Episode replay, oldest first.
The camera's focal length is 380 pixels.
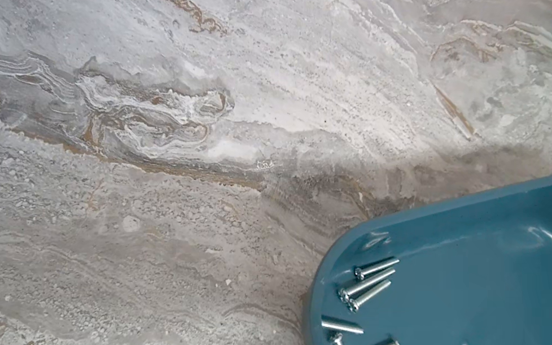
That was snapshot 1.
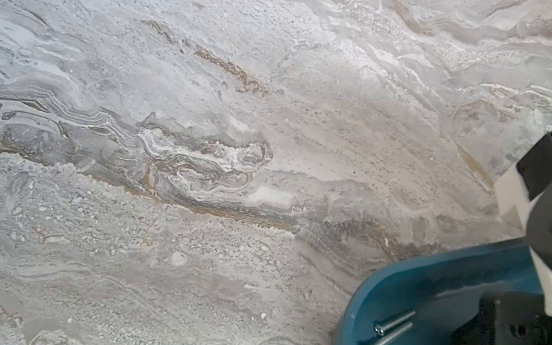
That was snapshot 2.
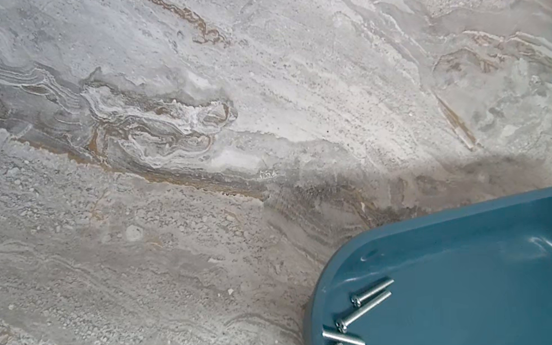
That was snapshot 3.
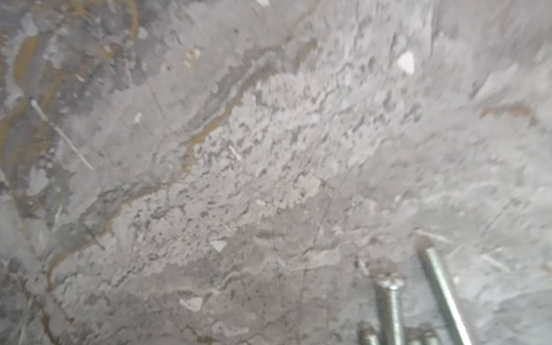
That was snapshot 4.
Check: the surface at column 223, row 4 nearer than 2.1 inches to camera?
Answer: No
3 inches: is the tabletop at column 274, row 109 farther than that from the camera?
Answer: Yes
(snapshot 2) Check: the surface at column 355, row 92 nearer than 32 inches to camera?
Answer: Yes
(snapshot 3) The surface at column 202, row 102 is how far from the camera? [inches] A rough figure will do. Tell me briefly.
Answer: Estimated at 11 inches.
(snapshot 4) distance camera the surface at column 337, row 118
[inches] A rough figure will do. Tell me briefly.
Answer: Close to 4 inches.
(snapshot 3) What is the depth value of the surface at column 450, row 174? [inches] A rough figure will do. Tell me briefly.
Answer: 12 inches.
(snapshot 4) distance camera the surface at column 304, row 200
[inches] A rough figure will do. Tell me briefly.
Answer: The camera is 4 inches from the surface at column 304, row 200.
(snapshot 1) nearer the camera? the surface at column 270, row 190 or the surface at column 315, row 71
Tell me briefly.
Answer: The surface at column 270, row 190, by the look of it.
